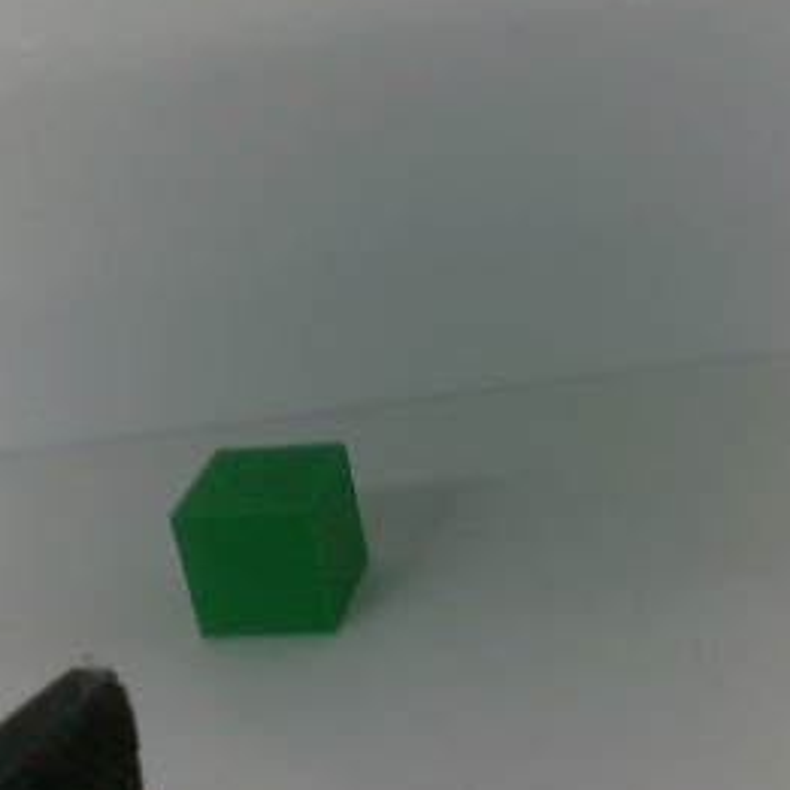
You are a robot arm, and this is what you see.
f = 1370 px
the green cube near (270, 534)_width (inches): 2.7
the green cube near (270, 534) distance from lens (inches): 18.5
